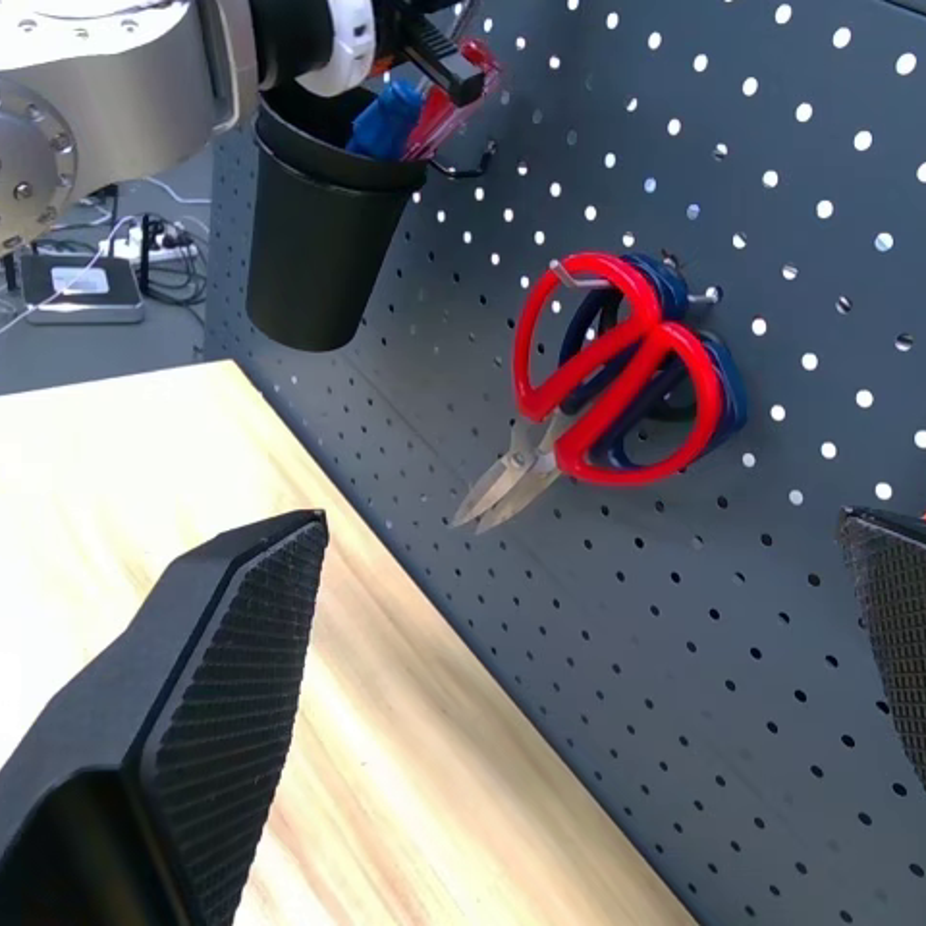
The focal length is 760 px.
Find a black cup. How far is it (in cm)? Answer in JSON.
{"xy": [328, 207], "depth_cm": 32.4}
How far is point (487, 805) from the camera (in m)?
0.398
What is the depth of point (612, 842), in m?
0.402
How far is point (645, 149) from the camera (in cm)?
29.5
